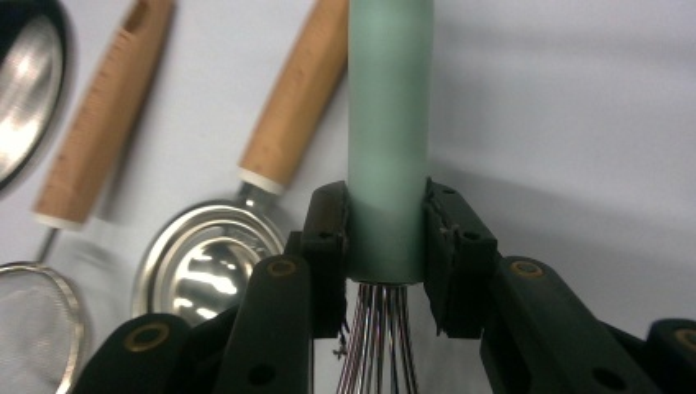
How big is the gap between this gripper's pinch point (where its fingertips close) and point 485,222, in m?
0.04

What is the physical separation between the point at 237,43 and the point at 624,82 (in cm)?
15.8

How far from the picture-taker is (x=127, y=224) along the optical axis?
170mm

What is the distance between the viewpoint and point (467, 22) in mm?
138

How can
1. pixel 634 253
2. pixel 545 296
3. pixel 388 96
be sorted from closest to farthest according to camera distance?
pixel 545 296, pixel 388 96, pixel 634 253

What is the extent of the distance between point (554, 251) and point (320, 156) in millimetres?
91

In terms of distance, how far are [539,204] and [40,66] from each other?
0.27 meters

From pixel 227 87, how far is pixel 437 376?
14.9 cm

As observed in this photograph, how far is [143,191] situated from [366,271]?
131 mm

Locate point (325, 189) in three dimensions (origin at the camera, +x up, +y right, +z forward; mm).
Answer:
(2, -6, 103)

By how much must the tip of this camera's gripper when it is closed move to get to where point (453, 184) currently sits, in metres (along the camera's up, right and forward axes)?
(0.011, 0.030, 0.017)

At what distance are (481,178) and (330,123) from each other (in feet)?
0.21

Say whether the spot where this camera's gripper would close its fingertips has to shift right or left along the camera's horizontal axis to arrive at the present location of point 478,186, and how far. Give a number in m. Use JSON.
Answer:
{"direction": "right", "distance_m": 0.038}

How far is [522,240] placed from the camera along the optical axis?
4.72 inches

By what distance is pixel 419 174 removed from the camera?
9.4cm

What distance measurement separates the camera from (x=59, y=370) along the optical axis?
167mm

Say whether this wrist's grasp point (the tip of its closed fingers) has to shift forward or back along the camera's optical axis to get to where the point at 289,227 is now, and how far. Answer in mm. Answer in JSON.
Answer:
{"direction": "forward", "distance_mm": 33}

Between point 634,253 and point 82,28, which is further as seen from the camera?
point 82,28

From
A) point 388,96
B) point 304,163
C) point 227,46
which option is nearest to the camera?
point 388,96

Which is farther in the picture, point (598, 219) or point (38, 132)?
point (38, 132)

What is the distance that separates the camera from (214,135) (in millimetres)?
164

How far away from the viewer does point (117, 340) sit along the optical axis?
0.183 ft

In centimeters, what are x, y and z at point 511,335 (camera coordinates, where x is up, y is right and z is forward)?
(-2.6, 3.1, 6.6)

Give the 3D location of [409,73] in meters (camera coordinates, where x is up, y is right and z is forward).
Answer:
(0.031, 0.016, 0.089)

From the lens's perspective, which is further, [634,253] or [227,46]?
[227,46]

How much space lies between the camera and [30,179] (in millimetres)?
195

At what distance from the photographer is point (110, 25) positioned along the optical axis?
0.20 meters
